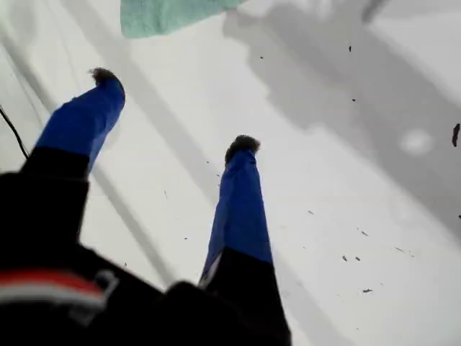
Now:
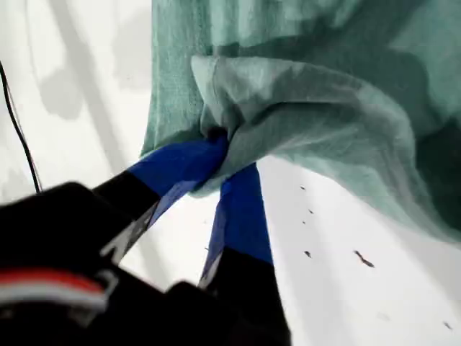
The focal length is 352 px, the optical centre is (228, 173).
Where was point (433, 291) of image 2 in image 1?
[296, 180]
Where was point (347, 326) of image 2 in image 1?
[279, 247]
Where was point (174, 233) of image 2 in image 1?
[161, 237]
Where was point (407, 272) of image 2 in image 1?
[277, 174]
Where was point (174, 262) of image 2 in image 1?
[172, 265]
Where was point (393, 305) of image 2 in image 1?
[288, 208]
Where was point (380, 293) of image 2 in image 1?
[276, 202]
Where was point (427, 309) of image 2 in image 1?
[303, 198]
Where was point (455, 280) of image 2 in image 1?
[299, 163]
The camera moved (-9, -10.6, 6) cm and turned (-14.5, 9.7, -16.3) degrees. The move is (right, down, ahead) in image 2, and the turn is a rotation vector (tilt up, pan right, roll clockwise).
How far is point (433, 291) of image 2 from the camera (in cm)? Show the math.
Same point in image 1: (296, 180)
Lens distortion: small
Corrected for the turn = (296, 180) rotated by (14.5, -9.7, 16.3) degrees = (245, 102)
Parallax in y = 102 - 291 = -189 px
Pixels from centre = 102 - 173 = -71 px
Depth = (focal length * move down - pixels from centre * move ahead) / parallax = (352 * (-10.6) - (-71) * 6) / (-189) = (-3731.2 - (-426)) / (-189) = -3305.2 / (-189) = 17.5 cm
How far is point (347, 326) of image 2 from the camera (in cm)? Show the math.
Same point in image 1: (279, 247)
Lens distortion: small
Corrected for the turn = (279, 247) rotated by (14.5, -9.7, 16.3) degrees = (209, 160)
Parallax in y = 160 - 326 = -166 px
Pixels from centre = 160 - 173 = -13 px
Depth = (focal length * move down - pixels from centre * move ahead) / parallax = (352 * (-10.6) - (-13) * 6) / (-166) = (-3731.2 - (-78)) / (-166) = -3653.2 / (-166) = 22.0 cm
